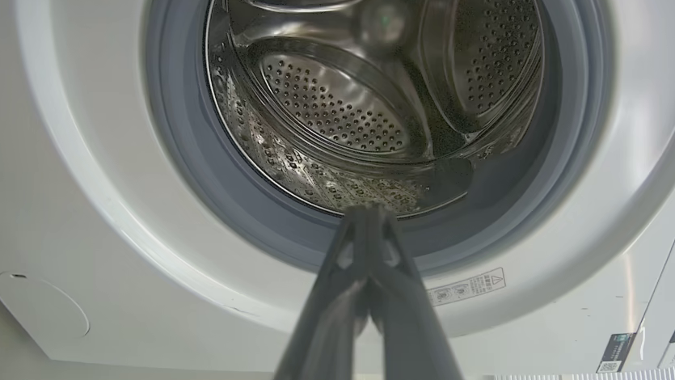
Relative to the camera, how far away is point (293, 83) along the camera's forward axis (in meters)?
0.714

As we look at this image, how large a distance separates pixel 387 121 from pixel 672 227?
49.1cm

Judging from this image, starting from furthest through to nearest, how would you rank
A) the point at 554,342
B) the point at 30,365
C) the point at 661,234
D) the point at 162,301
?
the point at 30,365 > the point at 162,301 > the point at 554,342 > the point at 661,234

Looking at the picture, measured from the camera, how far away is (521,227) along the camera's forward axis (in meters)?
0.340

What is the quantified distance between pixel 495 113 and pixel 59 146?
0.613 metres

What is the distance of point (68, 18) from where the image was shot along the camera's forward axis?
1.009 ft

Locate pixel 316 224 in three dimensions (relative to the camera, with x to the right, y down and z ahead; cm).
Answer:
(-2.2, 3.7, 43.0)

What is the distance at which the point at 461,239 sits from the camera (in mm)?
362

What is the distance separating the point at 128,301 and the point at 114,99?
0.224 meters

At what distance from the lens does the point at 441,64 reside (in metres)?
0.652

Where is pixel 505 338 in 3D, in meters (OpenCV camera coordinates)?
(0.171, 0.152, 0.392)

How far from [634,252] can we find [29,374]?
730 millimetres

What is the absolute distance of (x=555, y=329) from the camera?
37.6 centimetres

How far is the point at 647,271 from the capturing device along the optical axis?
32.6cm

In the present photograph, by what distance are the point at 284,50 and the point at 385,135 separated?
229 mm

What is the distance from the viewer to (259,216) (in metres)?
0.391

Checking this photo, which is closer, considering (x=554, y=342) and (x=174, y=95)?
(x=174, y=95)

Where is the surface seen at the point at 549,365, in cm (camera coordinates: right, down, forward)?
(22.6, 18.9, 40.5)

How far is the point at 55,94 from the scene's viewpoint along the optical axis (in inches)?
13.22

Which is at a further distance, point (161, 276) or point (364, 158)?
point (364, 158)

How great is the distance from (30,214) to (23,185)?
0.034m

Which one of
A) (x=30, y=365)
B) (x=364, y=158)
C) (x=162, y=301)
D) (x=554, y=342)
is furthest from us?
(x=364, y=158)

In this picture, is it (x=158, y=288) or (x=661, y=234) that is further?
(x=158, y=288)
